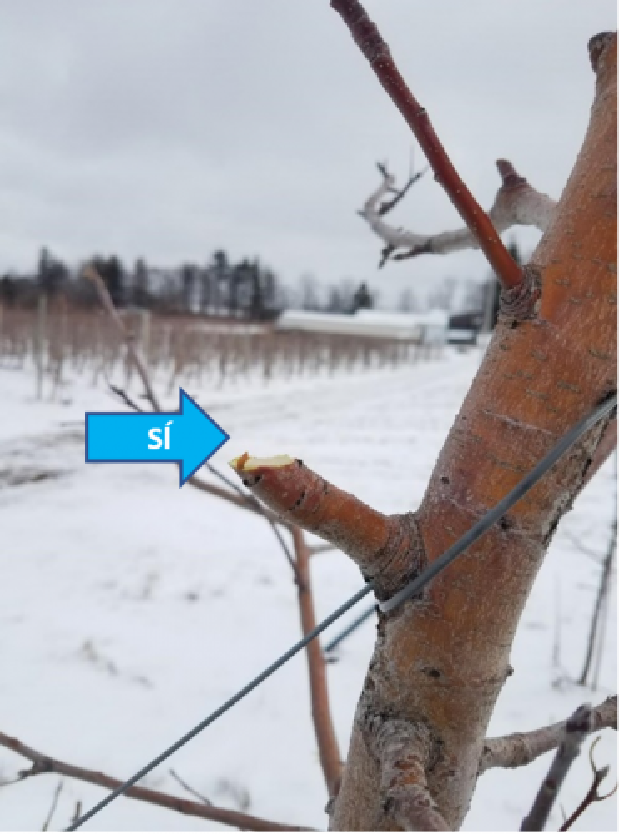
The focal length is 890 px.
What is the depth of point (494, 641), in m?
0.363
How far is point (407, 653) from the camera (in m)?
0.364
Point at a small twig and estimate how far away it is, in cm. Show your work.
Pixel: (122, 332)
Edges: (89, 266), (161, 409)
Size in the image = √((161 - 89)² + (409 - 266)²) = 160 px
True size ≈ 9.8 cm
Distance = focal length × true size / size in the image = 890 × 9.8 / 160 = 54.5 cm
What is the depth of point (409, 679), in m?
0.363
